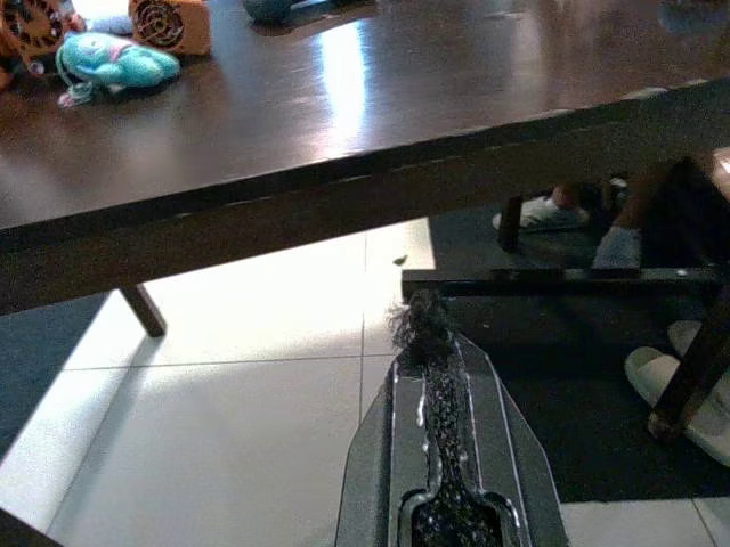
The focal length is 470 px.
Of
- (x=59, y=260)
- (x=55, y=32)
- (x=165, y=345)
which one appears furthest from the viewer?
(x=165, y=345)

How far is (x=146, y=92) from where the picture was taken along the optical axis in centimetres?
45.0

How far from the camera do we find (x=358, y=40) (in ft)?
1.727

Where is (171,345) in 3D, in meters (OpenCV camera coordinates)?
(-0.455, 0.169, 1.061)

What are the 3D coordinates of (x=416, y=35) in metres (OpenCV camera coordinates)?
(0.054, -0.270, 0.526)

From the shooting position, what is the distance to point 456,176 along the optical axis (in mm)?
347

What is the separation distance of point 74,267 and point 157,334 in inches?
32.71

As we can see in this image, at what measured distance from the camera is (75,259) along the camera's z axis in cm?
31.2

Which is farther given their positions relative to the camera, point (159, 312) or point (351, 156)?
point (159, 312)

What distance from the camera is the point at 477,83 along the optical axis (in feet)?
1.311

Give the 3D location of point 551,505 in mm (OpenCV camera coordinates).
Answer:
(26, 33, 65)

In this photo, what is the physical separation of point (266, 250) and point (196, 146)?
9.2 centimetres

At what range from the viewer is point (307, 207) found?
33.1 centimetres

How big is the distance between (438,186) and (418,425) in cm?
29.0

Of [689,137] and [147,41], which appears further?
[147,41]

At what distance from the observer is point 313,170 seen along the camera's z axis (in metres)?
0.311

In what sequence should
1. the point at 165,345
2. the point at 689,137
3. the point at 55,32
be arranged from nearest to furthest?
the point at 689,137
the point at 55,32
the point at 165,345

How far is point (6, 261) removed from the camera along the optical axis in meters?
0.300

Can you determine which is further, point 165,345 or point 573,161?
point 165,345

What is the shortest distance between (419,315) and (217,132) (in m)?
0.312

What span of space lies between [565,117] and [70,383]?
44.24 inches

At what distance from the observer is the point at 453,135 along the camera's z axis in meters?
0.324

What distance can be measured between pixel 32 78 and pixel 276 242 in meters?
0.404
